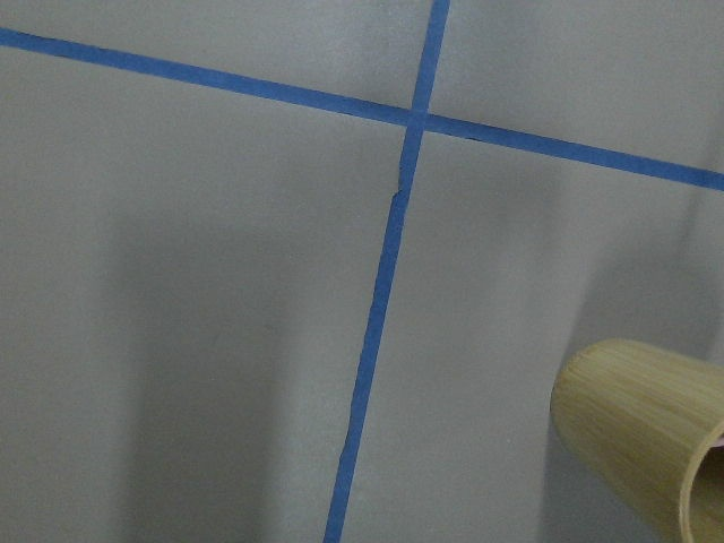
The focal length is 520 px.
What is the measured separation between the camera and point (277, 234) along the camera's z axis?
1.018 feet

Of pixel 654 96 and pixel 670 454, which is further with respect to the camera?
pixel 654 96

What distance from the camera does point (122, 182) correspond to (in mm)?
307

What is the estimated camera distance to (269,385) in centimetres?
31.5

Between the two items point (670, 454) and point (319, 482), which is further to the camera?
point (319, 482)

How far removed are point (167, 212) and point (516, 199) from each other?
0.677 ft

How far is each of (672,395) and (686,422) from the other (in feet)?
0.06

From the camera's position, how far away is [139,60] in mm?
303

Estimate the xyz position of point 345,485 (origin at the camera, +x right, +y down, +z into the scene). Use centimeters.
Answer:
(-1.1, 13.2, 32.0)

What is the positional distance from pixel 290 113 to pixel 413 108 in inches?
2.85

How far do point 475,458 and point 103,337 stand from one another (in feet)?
0.77

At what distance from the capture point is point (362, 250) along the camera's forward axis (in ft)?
1.02

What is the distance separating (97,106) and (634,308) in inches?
13.38

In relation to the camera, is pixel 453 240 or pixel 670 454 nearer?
pixel 670 454

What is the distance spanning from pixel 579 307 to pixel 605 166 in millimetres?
85

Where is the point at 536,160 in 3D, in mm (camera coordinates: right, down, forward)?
(103, -65, 310)

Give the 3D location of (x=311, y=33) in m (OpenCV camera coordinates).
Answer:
(-0.030, -0.138, 0.305)

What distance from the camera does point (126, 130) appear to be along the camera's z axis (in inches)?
12.03

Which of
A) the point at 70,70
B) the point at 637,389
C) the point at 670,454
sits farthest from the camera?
the point at 70,70

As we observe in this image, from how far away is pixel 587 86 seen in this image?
309 millimetres

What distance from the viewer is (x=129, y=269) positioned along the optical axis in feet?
1.02

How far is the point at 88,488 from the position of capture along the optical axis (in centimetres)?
31.7

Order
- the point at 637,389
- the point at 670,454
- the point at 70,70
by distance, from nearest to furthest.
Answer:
the point at 670,454 < the point at 637,389 < the point at 70,70
